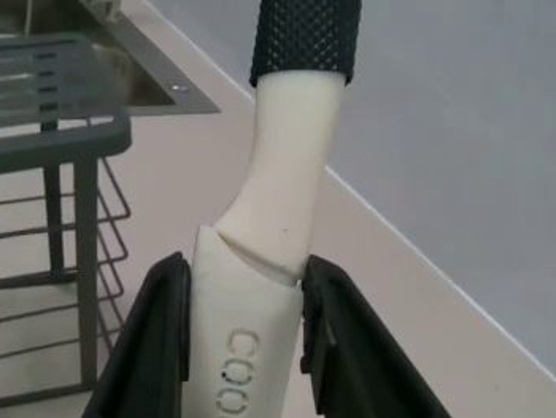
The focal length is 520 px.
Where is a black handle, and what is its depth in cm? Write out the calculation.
Location: (305, 34)
Endpoints: (256, 43), (355, 43)
Apparent size = 355 − 256 = 99 px
Actual size ≈ 2.0 cm
Distance from the camera = focal length × actual size / apparent size = 520 × 2.0 / 99 = 10.5 cm
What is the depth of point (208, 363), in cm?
11.9
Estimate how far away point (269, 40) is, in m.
0.106
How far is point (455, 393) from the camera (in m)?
0.451
